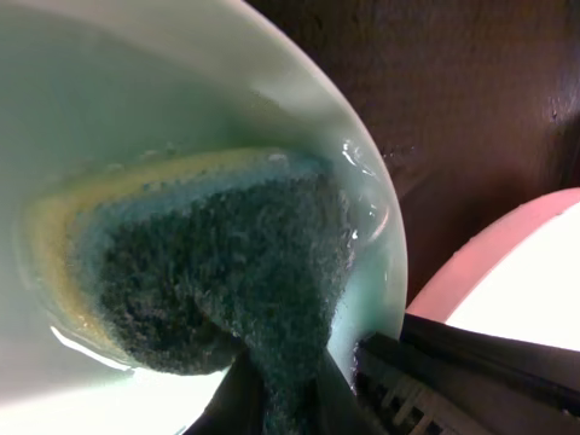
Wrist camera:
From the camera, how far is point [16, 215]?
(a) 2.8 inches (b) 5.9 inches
a
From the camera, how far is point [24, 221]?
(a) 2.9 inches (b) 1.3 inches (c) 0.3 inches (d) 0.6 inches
a
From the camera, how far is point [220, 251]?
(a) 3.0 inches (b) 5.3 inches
a
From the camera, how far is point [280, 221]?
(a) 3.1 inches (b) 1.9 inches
a
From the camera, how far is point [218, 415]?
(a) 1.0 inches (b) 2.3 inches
b
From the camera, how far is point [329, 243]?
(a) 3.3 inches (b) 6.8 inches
a
